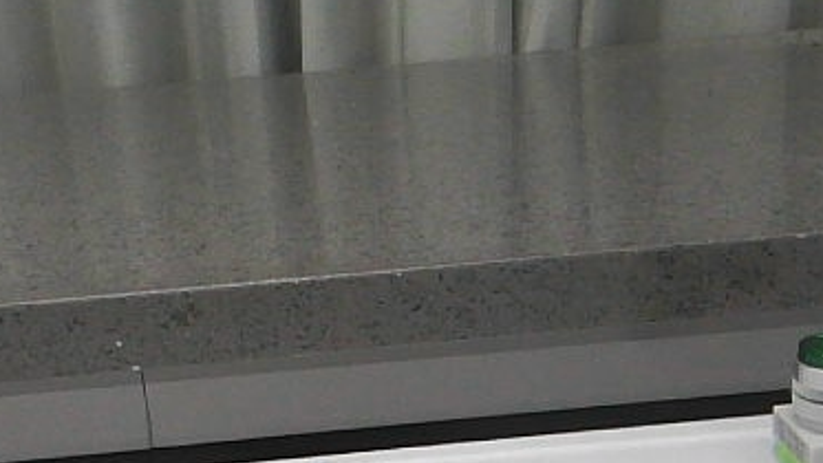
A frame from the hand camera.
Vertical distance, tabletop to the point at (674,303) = 6.7 cm
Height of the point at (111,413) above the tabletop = 3.1 cm
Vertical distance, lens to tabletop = 26.8 cm
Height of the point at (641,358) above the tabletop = 3.5 cm
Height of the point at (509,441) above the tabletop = 0.0 cm
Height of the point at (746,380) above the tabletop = 1.7 cm
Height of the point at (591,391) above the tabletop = 1.8 cm
